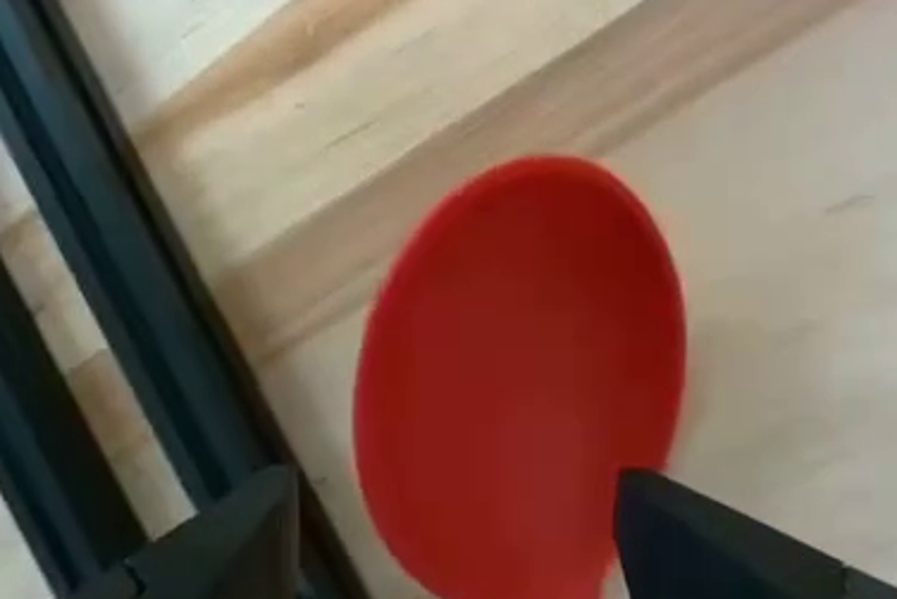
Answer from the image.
L/R offset to the red spatula at (521, 394) from the tips, in centimetres? Just the number. Use signs: + is left.
-1.6
camera to the red spatula at (521, 394) distance pls
(in centimetres) Just the number.
15.0
